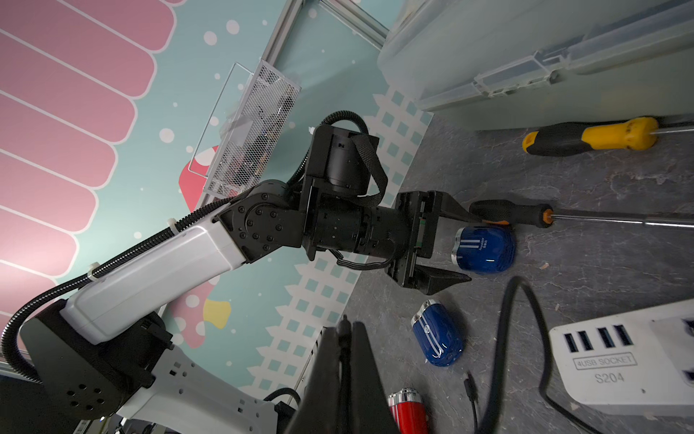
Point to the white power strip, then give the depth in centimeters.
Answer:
(618, 360), 16.2 centimeters

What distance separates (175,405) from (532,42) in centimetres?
49.4

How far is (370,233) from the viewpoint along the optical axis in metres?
0.26

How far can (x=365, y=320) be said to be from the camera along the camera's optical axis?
0.53 meters

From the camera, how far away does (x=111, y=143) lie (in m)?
0.55

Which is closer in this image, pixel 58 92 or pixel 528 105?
pixel 528 105

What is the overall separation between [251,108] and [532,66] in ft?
1.38

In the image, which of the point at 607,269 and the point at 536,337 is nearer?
the point at 607,269

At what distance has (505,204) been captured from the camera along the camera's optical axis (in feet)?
0.98

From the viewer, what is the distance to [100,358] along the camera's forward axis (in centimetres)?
23.5

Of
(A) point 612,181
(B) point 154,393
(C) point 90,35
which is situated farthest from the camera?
(C) point 90,35

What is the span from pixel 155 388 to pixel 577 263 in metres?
0.45

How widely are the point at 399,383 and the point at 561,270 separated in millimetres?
262

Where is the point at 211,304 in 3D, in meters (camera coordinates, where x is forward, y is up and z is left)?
(0.637, -0.231, 0.340)

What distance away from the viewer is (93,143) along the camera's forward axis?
546mm

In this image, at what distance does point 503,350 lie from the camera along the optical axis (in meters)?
0.26

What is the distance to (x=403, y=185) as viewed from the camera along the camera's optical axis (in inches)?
24.58

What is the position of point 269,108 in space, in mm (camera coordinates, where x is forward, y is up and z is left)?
(472, 185, 139)
